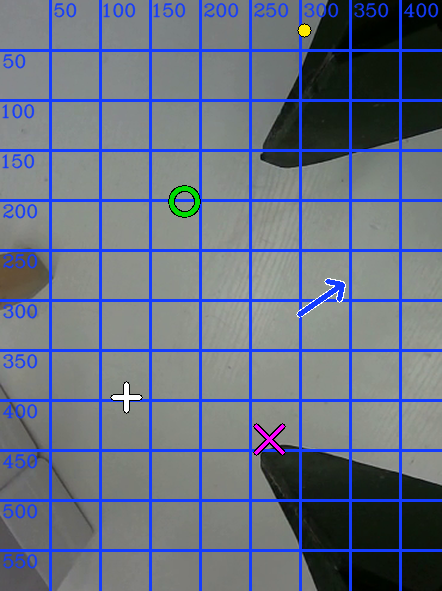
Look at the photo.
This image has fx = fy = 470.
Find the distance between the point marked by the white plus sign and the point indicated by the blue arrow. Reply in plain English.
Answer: About 194 millimetres.
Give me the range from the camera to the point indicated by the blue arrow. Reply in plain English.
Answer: It's about 319 millimetres away.
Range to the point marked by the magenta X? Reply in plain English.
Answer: It's 358 millimetres away.
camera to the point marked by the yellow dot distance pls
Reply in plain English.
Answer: It's 291 millimetres away.
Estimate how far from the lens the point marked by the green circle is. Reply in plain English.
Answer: Around 334 millimetres.
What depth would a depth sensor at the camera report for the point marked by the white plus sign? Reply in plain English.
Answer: Close to 382 millimetres.
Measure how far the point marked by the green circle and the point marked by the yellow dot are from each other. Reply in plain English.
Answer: I'd say 129 millimetres.
